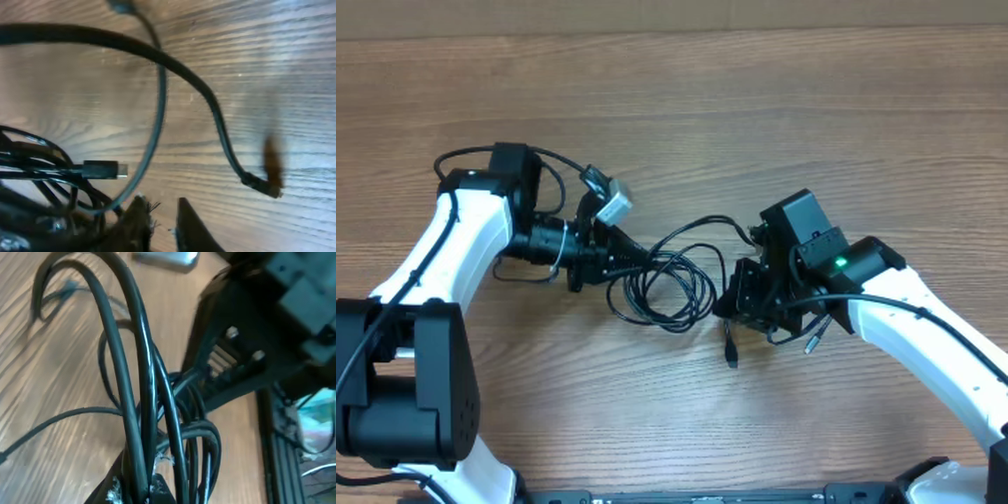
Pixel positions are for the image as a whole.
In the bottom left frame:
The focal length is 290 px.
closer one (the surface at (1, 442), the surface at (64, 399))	The surface at (1, 442).
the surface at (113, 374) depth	306 millimetres.
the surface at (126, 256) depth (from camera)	441 millimetres.
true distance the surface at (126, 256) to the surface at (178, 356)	180 millimetres.
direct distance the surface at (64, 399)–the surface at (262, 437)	296 millimetres.
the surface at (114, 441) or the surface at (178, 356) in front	The surface at (114, 441).
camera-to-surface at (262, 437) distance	429 millimetres.
